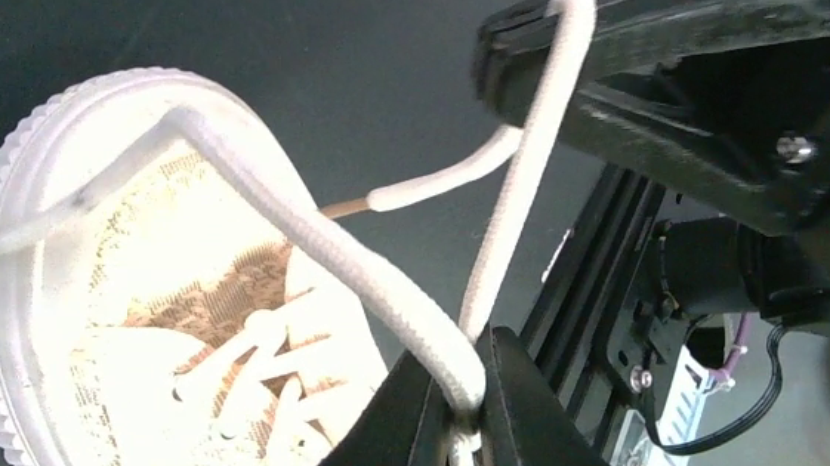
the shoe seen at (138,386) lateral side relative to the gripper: left
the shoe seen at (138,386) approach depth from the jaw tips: 30 millimeters
